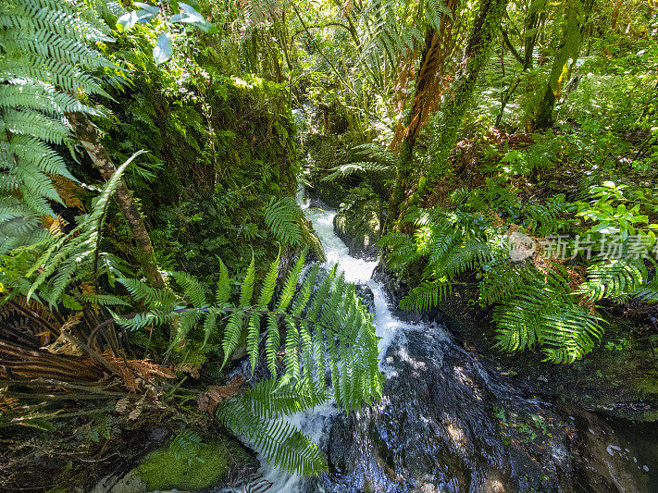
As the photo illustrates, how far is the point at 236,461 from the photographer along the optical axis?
2.14 metres

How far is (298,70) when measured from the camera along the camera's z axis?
4720 millimetres

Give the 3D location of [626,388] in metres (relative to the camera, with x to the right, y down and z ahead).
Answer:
(2.63, 1.26, 2.32)

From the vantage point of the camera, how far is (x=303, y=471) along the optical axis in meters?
2.00

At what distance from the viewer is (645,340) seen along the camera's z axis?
2207 millimetres

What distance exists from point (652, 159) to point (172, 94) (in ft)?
14.9

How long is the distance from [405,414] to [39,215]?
9.73 ft

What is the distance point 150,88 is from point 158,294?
5.14ft

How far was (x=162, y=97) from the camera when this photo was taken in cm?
220

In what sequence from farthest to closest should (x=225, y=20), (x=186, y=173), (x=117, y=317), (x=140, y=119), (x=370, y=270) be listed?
(x=370, y=270) → (x=225, y=20) → (x=186, y=173) → (x=140, y=119) → (x=117, y=317)

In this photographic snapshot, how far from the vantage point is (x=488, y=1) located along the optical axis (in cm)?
232

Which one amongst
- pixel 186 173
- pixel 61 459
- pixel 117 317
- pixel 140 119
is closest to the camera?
pixel 117 317

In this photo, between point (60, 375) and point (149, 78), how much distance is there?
6.54 feet

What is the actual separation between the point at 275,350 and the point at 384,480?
5.24 feet

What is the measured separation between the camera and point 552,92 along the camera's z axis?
3.06 meters

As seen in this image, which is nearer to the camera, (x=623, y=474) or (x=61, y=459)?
(x=61, y=459)

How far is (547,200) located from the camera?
2.40 meters

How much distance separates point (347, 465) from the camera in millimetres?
2318

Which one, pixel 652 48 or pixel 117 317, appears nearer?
pixel 117 317

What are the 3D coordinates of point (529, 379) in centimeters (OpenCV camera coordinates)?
(197, 130, 262)

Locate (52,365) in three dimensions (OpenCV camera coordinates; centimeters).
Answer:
(-147, 64, 158)

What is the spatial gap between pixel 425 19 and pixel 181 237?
302 centimetres

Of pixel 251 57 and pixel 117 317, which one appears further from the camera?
pixel 251 57
